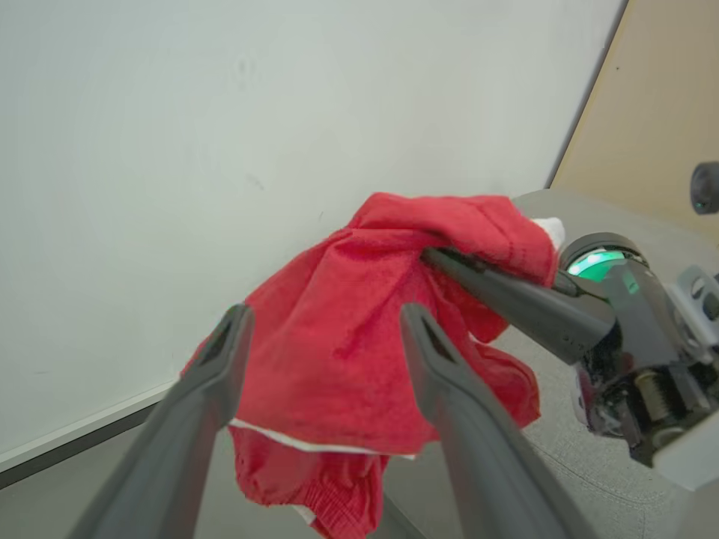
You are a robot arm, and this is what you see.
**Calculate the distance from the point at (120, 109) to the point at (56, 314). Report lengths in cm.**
28.4

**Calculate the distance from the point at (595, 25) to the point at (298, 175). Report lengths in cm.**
115.8

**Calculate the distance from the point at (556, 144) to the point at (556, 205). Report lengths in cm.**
60.0

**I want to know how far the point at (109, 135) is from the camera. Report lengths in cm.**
41.1

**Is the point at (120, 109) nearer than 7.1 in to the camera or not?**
No.

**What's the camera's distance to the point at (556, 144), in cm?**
149.9

